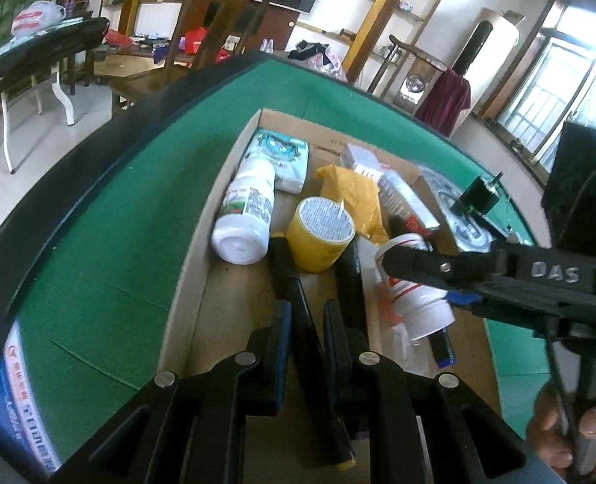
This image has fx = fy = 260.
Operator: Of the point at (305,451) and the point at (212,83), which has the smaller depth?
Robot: the point at (305,451)
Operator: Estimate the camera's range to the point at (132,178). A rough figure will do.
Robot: 17 cm
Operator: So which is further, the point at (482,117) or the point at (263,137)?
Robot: the point at (482,117)
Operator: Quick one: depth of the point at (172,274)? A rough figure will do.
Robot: 14 cm
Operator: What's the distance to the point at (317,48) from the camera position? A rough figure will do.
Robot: 135 cm
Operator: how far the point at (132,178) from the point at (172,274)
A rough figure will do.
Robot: 9 cm
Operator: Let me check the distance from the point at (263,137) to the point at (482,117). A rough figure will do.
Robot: 200 cm
